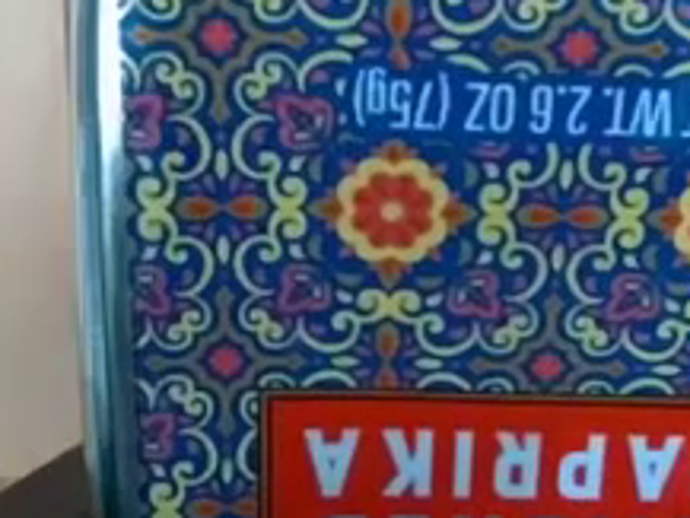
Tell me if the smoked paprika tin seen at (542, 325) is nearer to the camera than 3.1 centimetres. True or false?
false
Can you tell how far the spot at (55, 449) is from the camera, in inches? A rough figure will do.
5 inches
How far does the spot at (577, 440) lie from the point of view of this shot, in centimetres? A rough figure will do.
7 centimetres
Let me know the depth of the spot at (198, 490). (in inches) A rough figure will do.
3 inches
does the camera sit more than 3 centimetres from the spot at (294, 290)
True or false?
true
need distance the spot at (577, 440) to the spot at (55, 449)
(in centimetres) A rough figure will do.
7 centimetres
